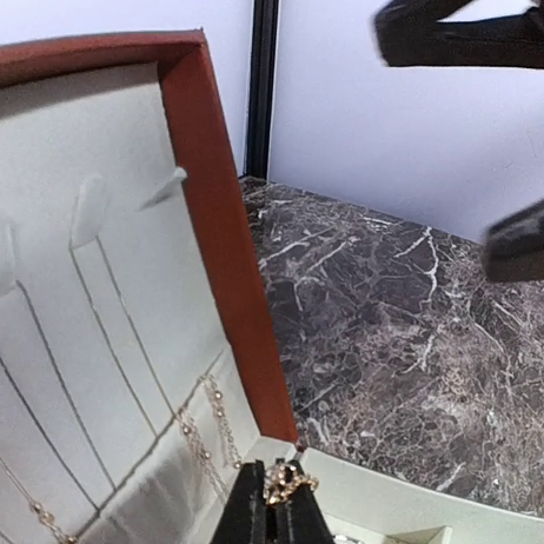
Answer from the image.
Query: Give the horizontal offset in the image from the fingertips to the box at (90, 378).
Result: 4.8 cm left.
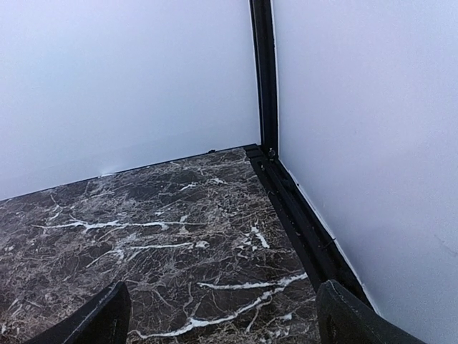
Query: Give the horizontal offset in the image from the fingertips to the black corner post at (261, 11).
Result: 6.5 cm right.
